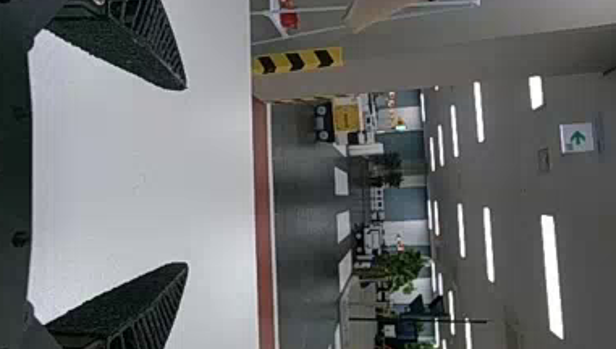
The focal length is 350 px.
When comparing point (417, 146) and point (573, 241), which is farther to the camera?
point (417, 146)

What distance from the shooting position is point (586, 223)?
9.521ft

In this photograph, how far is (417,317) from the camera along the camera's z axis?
6349mm

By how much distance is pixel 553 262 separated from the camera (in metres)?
3.501

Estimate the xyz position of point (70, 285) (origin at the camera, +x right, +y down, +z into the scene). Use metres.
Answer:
(-0.186, 0.087, 0.283)

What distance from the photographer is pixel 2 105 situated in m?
0.105

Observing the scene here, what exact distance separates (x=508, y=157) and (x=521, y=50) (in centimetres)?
310.4

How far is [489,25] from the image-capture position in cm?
197.7

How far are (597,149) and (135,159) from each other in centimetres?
330.5

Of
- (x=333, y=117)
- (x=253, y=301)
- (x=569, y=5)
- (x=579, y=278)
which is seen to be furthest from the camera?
(x=333, y=117)

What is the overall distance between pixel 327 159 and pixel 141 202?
5.775 m

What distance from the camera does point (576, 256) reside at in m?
3.091

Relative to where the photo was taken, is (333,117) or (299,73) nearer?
(299,73)

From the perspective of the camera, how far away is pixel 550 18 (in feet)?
6.222

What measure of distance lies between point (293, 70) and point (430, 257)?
7.726 m

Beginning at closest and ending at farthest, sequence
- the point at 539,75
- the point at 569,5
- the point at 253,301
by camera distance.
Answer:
the point at 253,301, the point at 569,5, the point at 539,75

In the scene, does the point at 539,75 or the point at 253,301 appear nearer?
the point at 253,301

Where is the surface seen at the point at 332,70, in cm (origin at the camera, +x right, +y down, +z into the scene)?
(16.8, -71.3, 239.1)

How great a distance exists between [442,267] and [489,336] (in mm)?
2284

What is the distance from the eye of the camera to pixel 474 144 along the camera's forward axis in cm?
674.5

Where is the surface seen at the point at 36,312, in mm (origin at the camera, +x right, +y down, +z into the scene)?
(-191, 97, 255)

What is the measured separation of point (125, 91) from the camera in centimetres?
35.2

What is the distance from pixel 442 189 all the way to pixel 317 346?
524.3 cm
